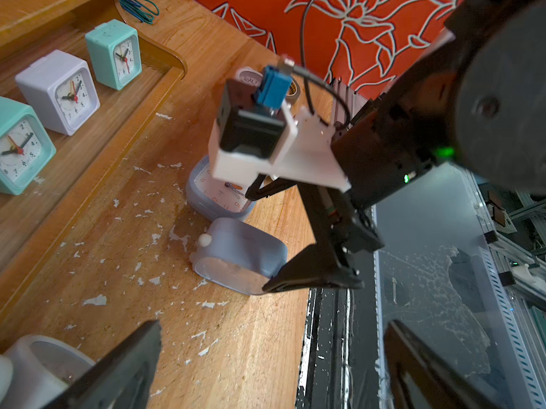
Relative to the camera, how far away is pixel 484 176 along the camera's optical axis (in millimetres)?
113

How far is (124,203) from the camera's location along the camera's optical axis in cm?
27.7

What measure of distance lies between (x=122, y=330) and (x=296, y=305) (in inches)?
7.69

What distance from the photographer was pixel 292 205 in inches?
15.49

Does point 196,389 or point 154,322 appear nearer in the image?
point 154,322

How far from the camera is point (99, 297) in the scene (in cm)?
22.9

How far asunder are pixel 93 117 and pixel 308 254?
0.32m

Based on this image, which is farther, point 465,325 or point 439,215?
point 439,215

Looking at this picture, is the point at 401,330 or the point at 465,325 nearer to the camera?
the point at 401,330

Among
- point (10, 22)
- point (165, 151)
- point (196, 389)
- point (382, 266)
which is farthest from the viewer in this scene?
point (382, 266)

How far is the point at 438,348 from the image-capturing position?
0.39 m

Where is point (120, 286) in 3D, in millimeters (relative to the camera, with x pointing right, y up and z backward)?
(-155, -78, -239)

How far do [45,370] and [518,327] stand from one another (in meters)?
0.76

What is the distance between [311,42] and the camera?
2.167 ft

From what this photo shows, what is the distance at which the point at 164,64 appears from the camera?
0.39 meters

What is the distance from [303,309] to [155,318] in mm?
178

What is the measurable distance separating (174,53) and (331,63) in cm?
48.1

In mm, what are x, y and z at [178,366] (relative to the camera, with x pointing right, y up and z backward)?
(-92, -147, -232)

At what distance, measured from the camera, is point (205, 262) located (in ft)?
0.79

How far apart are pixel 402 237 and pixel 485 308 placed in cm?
21.7

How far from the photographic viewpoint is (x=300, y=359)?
0.935 feet

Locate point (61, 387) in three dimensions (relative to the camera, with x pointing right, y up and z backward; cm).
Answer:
(-11.8, -9.6, -13.2)

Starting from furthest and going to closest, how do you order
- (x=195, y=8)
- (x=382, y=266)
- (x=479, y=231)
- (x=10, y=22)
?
(x=479, y=231), (x=195, y=8), (x=382, y=266), (x=10, y=22)
